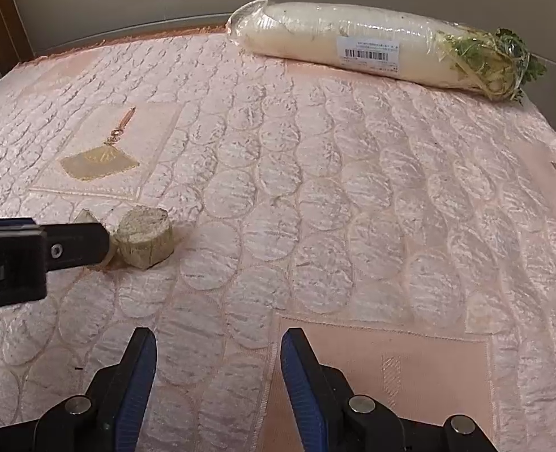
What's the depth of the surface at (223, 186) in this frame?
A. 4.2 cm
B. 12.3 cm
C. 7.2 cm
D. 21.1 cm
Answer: D.
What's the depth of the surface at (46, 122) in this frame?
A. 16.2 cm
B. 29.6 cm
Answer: B.
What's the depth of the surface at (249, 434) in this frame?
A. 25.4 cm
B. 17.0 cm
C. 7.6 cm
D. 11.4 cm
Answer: D.
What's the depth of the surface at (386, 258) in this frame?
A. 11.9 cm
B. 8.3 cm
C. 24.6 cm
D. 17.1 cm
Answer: D.
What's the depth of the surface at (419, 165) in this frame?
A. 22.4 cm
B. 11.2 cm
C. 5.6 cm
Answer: A.
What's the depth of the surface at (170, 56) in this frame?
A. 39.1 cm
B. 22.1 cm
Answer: A.
